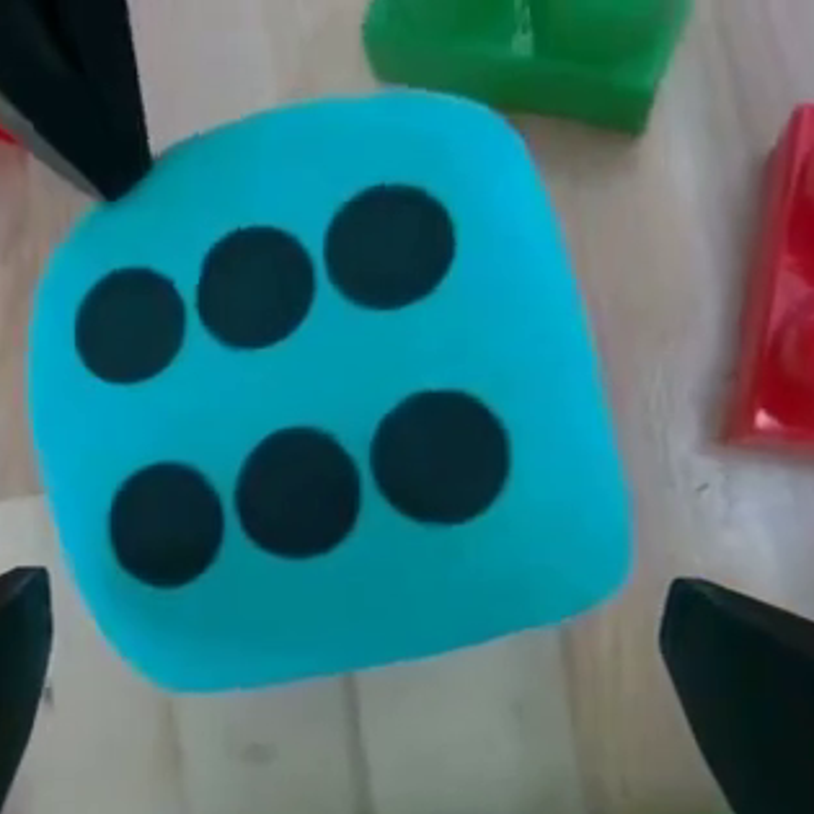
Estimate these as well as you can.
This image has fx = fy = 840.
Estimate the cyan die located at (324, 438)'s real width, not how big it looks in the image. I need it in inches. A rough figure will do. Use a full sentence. Edge to edge, the cyan die located at (324, 438) spans 3 in.
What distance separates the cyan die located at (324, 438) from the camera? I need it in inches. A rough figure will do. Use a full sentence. The range from the camera to the cyan die located at (324, 438) is 4 in.
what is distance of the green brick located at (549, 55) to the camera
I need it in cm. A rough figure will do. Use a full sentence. The camera sees the green brick located at (549, 55) at a depth of 17 cm.
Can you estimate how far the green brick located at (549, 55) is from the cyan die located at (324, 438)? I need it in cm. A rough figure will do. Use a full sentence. The estimated distance from the green brick located at (549, 55) to the cyan die located at (324, 438) is 11 cm.
